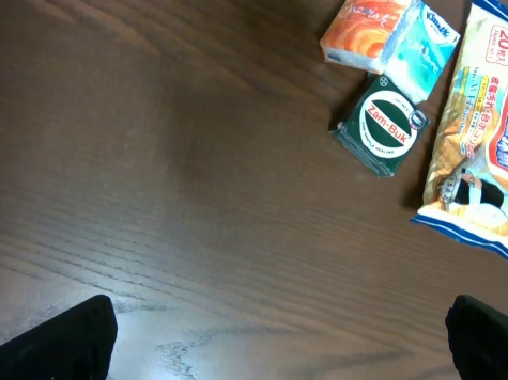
What is the depth value of the packet at <501, 142>? Answer: 29.6cm
To get my fingers lined up with the packet at <501, 142>, which way and how far do I move sideways? Answer: 19.2cm right
